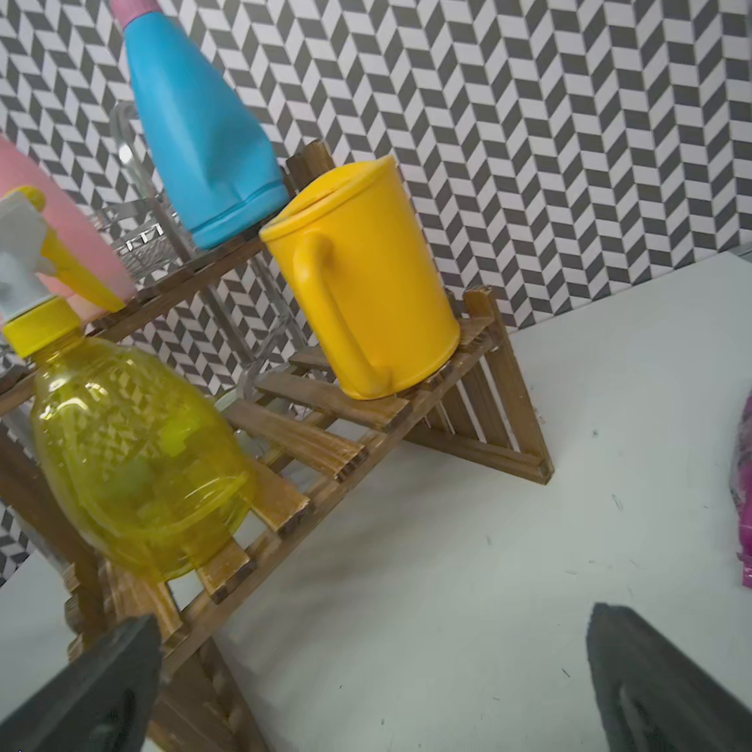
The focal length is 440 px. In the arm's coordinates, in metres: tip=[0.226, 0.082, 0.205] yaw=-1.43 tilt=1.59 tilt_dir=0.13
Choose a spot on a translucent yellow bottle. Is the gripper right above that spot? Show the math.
Translucent yellow bottle: at (136, 455)
Going straight down, the gripper lands: below the image
Error right in the image ≈ -0.105 m
Error up in the image ≈ 0.113 m
Image right, in the arm's axes = (cos(yaw), sin(yaw)) = (cos(-1.43), sin(-1.43)) = (0.140, -0.990)
Image up, in the arm's axes = (-sin(yaw), cos(yaw)) = (0.990, 0.140)
Move = error right · image right + error up · image up = -0.105 · (0.140, -0.990) + 0.113 · (0.990, 0.140) = (0.097, 0.120) m
Goal = tip + move = (0.226, 0.082) + (0.097, 0.120) = (0.323, 0.202) m
Length of the move = √(0.097² + 0.120²) = 0.154 m
Lined up (within 0.02 m)? 0.154 ≥ 0.02, so no
